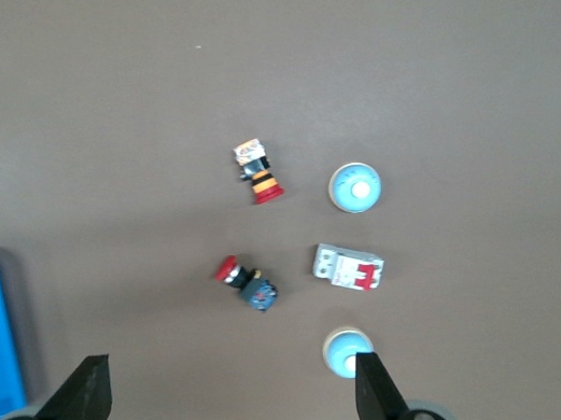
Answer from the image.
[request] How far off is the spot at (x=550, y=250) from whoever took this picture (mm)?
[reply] It's 565 millimeters away.
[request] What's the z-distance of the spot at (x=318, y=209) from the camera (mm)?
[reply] Around 545 millimeters.
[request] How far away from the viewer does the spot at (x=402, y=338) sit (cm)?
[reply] Maybe 57.1 centimeters.
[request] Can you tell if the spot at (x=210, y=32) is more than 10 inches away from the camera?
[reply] Yes.
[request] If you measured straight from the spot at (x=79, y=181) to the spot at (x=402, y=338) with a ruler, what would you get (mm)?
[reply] Straight line: 477 millimeters.
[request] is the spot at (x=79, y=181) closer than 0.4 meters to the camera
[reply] No.
